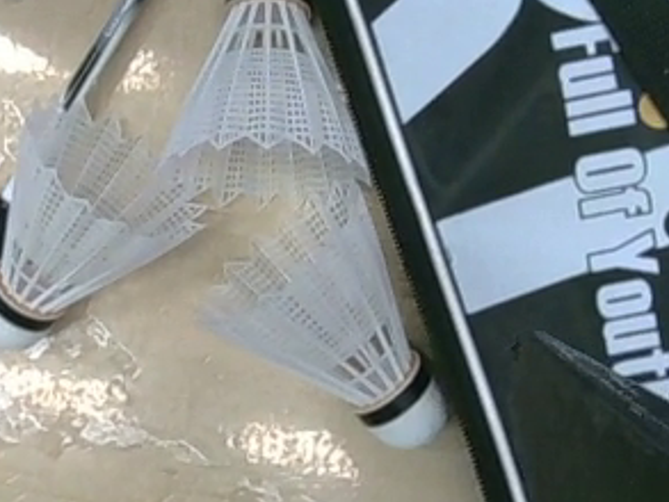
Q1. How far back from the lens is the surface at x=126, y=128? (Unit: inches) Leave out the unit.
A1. 11.6

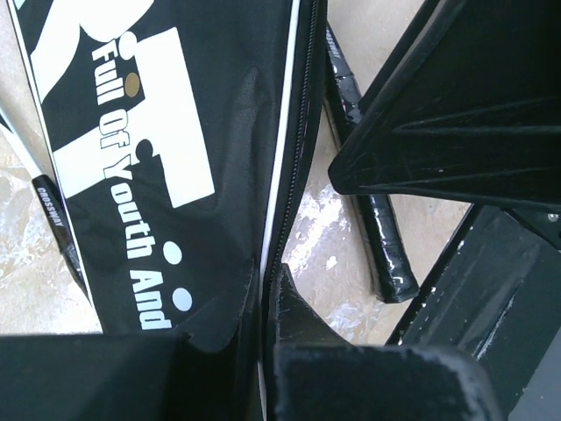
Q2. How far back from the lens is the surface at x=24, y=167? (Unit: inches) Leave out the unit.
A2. 8.6

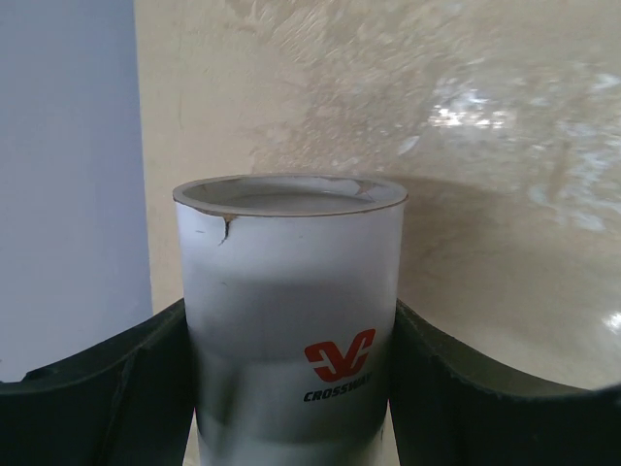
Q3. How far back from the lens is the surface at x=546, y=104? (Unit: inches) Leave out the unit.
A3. 5.6

